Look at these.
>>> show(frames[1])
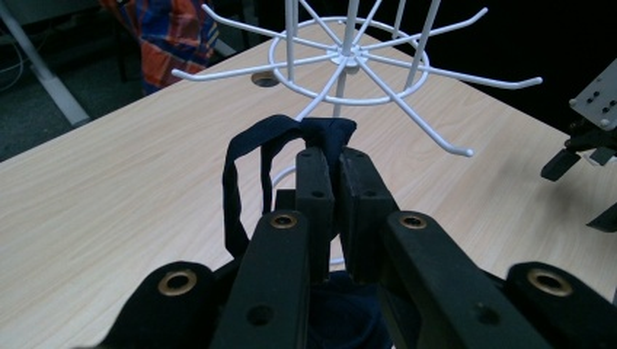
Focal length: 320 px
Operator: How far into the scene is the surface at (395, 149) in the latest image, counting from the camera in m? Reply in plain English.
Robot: Roughly 0.440 m.
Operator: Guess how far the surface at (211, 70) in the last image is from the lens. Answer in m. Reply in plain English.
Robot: Maybe 0.521 m.
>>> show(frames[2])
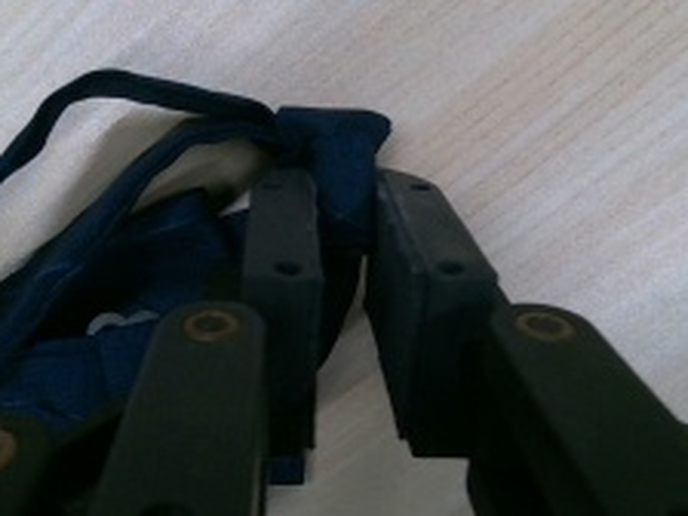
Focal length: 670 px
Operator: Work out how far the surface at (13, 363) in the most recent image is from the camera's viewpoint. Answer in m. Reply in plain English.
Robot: The camera is 0.100 m from the surface at (13, 363) in the most recent image.
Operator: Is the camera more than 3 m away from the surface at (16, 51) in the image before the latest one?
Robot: No
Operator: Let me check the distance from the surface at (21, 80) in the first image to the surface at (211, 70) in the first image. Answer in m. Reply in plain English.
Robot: approx 1.355 m
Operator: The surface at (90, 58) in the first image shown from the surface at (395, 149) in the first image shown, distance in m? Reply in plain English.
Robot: Approximately 1.597 m.
